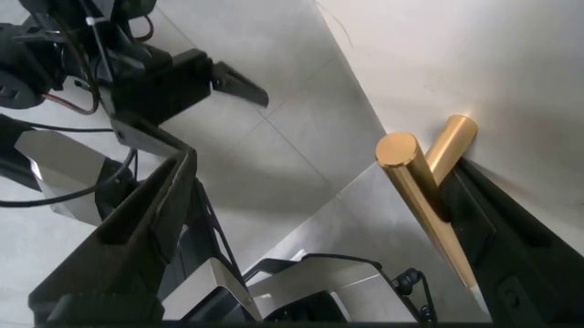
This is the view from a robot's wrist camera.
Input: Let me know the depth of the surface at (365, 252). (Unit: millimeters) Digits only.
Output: 860
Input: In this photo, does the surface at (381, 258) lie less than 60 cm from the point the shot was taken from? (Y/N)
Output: N
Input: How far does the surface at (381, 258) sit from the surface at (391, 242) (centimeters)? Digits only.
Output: 5.0
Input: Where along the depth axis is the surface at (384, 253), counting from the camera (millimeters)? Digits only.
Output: 825
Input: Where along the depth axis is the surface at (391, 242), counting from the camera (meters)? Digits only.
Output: 0.825
